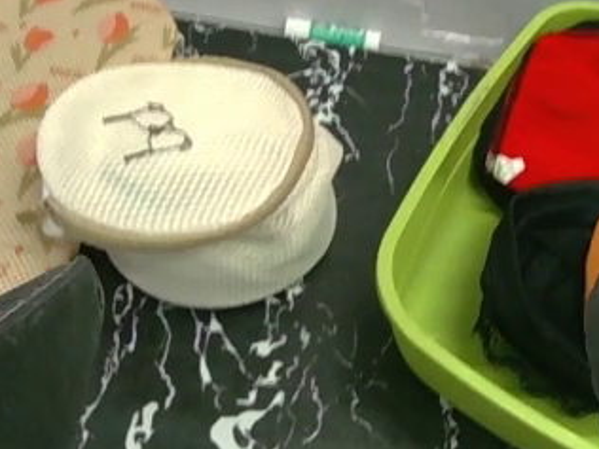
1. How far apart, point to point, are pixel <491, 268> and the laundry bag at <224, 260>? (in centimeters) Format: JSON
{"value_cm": 15.4}
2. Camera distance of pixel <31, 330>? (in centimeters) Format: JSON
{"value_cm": 12.3}
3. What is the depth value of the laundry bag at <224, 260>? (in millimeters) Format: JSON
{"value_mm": 469}
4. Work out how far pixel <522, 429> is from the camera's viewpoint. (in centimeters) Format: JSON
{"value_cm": 42.1}
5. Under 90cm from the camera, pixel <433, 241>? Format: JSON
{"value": true}
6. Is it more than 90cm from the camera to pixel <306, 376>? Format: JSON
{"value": false}
